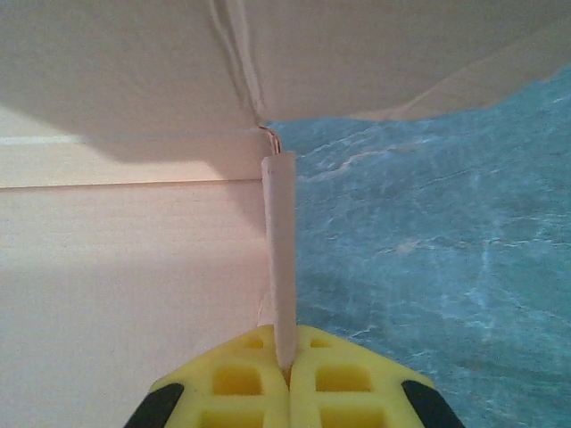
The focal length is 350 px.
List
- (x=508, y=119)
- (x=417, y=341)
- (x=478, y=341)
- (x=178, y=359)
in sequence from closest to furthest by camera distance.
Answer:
(x=178, y=359)
(x=478, y=341)
(x=417, y=341)
(x=508, y=119)

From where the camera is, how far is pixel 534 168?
0.26m

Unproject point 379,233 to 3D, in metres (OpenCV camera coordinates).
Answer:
(0.082, 0.020, 0.317)

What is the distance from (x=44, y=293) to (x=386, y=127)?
0.32 metres

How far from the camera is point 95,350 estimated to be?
0.11 meters

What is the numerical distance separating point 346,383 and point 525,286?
226 mm

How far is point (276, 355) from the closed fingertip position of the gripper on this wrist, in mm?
21

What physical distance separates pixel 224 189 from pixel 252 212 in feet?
0.04

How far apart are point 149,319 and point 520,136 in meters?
0.30

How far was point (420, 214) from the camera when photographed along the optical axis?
0.30 metres

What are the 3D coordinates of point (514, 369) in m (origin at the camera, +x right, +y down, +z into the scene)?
(0.148, 0.104, 0.226)

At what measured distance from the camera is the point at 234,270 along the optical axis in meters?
0.11

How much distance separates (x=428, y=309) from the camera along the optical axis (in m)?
0.27

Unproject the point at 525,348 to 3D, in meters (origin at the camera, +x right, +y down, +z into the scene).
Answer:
(0.156, 0.090, 0.227)

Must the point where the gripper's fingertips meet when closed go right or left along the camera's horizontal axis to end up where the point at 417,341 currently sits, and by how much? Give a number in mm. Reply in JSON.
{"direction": "right", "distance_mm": 98}

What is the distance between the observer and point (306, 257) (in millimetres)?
352

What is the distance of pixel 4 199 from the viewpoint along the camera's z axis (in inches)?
4.43

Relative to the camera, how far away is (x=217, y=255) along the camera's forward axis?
0.11 metres

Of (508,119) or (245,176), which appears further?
(508,119)

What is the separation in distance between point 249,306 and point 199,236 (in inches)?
1.09

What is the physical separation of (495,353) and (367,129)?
23.5cm

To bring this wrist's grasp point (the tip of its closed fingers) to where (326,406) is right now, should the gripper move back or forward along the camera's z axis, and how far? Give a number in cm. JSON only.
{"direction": "back", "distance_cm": 3.5}

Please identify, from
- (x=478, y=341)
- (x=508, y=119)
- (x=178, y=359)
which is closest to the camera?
(x=178, y=359)

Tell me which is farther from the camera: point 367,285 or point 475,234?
point 367,285

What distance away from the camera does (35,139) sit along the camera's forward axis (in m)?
0.11

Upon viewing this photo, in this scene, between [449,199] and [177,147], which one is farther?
[449,199]

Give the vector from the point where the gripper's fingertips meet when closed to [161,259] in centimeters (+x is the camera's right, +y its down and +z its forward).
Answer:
(-4.2, -2.0, 2.0)
